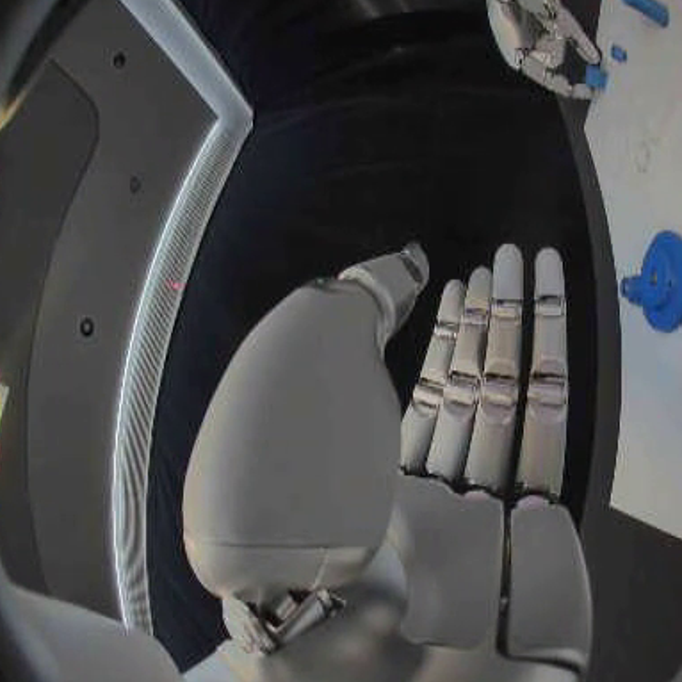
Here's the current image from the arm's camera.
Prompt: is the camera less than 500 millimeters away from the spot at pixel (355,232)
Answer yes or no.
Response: no

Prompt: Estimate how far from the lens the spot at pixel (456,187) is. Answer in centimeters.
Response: approx. 56.2 centimeters

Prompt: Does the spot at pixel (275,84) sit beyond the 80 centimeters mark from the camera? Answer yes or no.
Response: yes

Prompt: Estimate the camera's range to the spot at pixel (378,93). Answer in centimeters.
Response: approx. 80.3 centimeters

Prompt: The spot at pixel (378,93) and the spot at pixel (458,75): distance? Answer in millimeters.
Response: approx. 333 millimeters

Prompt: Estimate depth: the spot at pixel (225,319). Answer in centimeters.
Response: approx. 89.0 centimeters

